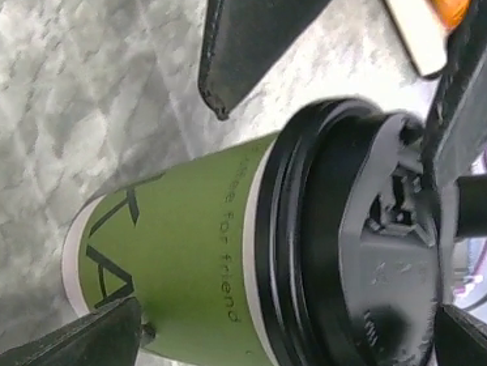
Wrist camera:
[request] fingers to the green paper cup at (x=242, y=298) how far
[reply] The green paper cup at (x=242, y=298) is 26 mm away.
